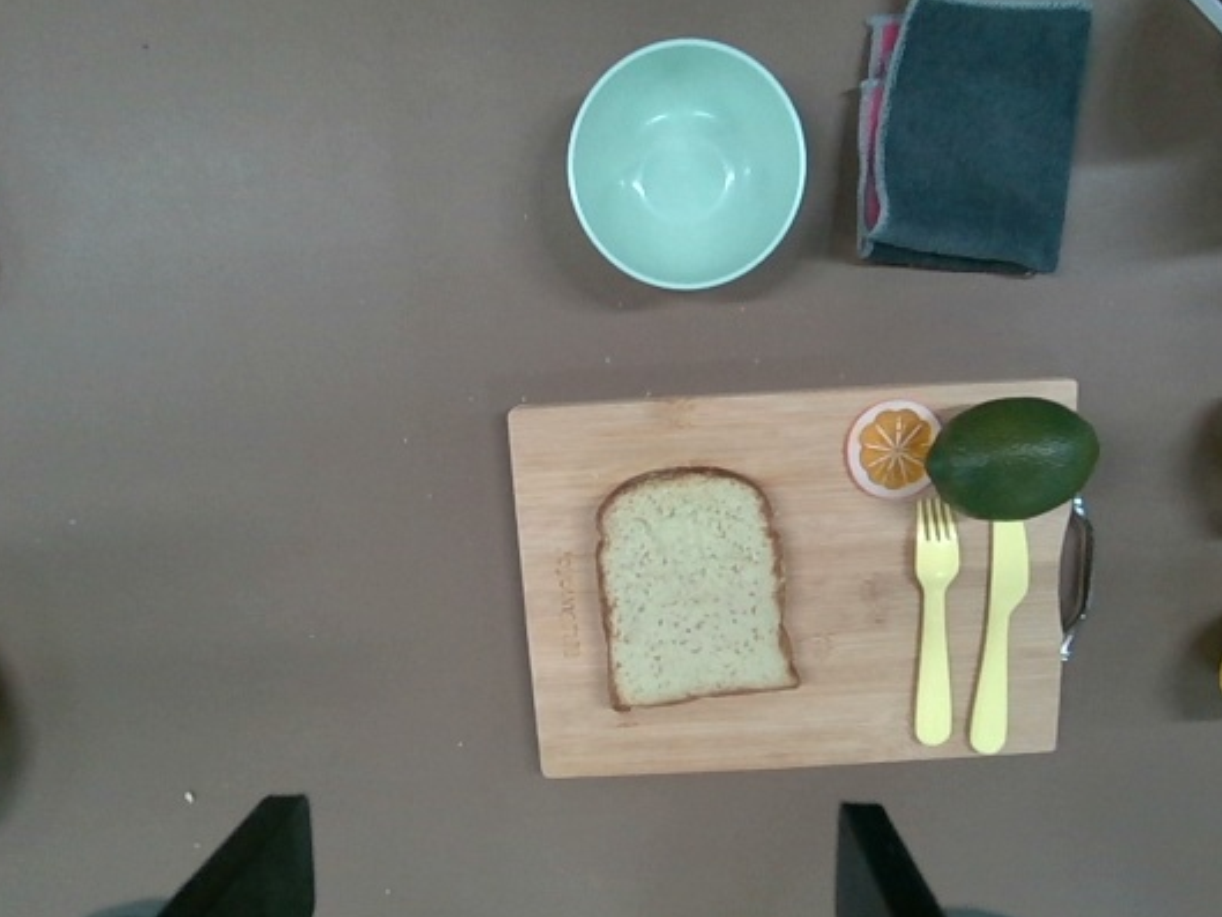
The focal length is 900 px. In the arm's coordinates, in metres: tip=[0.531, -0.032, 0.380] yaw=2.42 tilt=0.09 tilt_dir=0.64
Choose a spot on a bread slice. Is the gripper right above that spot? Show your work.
Bread slice: pixel (689, 562)
Spot straight below the gripper: (628, 469)
Offset right in the picture ≈ 0.036 m
Offset up in the picture ≈ -0.056 m
Picture right, in the arm's axes = (cos(yaw), sin(yaw)) = (cos(2.42), sin(2.42)) = (-0.751, 0.661)
Picture up, in the arm's axes = (-sin(yaw), cos(yaw)) = (-0.661, -0.751)
Move = offset right · picture right + offset up · picture up = 0.036 · (-0.751, 0.661) + (-0.056) · (-0.661, -0.751) = (0.010, 0.066) m
New position = tip + move = (0.531, -0.032) + (0.010, 0.066) = (0.541, 0.034) m
Distance to move = √(0.010² + 0.066²) = 0.067 m
Lined up (within 0.02 m)? 0.067 ≥ 0.02, so no
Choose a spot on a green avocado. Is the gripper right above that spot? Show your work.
Green avocado: pixel (1012, 458)
Spot straight below the gripper: (628, 469)
Offset right in the picture ≈ 0.201 m
Offset up in the picture ≈ 0.016 m
Picture right, in the arm's axes = (cos(yaw), sin(yaw)) = (cos(2.42), sin(2.42)) = (-0.751, 0.661)
Picture up, in the arm's axes = (-sin(yaw), cos(yaw)) = (-0.661, -0.751)
Move = offset right · picture right + offset up · picture up = 0.201 · (-0.751, 0.661) + 0.016 · (-0.661, -0.751) = (-0.162, 0.121) m
New position = tip + move = (0.531, -0.032) + (-0.162, 0.121) = (0.369, 0.089) m
Distance to move = √((-0.162)² + 0.121²) = 0.202 m
Lined up (within 0.02 m)? 0.202 ≥ 0.02, so no
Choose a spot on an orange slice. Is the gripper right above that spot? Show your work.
Orange slice: pixel (890, 442)
Spot straight below the gripper: (628, 469)
Offset right in the picture ≈ 0.152 m
Offset up in the picture ≈ 0.017 m
Picture right, in the arm's axes = (cos(yaw), sin(yaw)) = (cos(2.42), sin(2.42)) = (-0.751, 0.661)
Picture up, in the arm's axes = (-sin(yaw), cos(yaw)) = (-0.661, -0.751)
Move = offset right · picture right + offset up · picture up = 0.152 · (-0.751, 0.661) + 0.017 · (-0.661, -0.751) = (-0.125, 0.088) m
New position = tip + move = (0.531, -0.032) + (-0.125, 0.088) = (0.406, 0.056) m
Distance to move = √((-0.125)² + 0.088²) = 0.153 m
Lined up (within 0.02 m)? 0.153 ≥ 0.02, so no
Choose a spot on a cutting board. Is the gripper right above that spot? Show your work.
Cutting board: pixel (853, 604)
Spot straight below the gripper: (628, 469)
Offset right in the picture ≈ 0.136 m
Offset up in the picture ≈ -0.084 m
Picture right, in the arm's axes = (cos(yaw), sin(yaw)) = (cos(2.42), sin(2.42)) = (-0.751, 0.661)
Picture up, in the arm's axes = (-sin(yaw), cos(yaw)) = (-0.661, -0.751)
Move = offset right · picture right + offset up · picture up = 0.136 · (-0.751, 0.661) + (-0.084) · (-0.661, -0.751) = (-0.047, 0.153) m
New position = tip + move = (0.531, -0.032) + (-0.047, 0.153) = (0.484, 0.121) m
Distance to move = √((-0.047)² + 0.153²) = 0.160 m
Lined up (within 0.02 m)? 0.160 ≥ 0.02, so no
